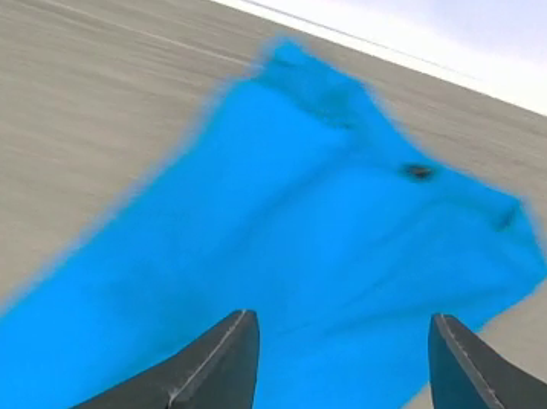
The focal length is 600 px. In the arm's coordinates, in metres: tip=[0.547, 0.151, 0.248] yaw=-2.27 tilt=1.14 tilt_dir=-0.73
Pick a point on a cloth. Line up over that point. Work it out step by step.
Cloth: pixel (298, 214)
Going straight down, the gripper lands at: (320, 382)
Offset right in the image ≈ -0.016 m
Offset up in the image ≈ 0.106 m
Image right, in the arm's axes = (cos(yaw), sin(yaw)) = (cos(-2.27), sin(-2.27)) = (-0.644, -0.765)
Image up, in the arm's axes = (-sin(yaw), cos(yaw)) = (0.765, -0.644)
Move = offset right × image right + offset up × image up = -0.016 × (-0.644, -0.765) + 0.106 × (0.765, -0.644) = (0.091, -0.056) m
Goal = tip + move = (0.547, 0.151) + (0.091, -0.056) = (0.638, 0.095) m
Length of the move = √(0.091² + (-0.056)²) = 0.107 m
Lined up before the move (within 0.02 m)? 0.107 ≥ 0.02, so no
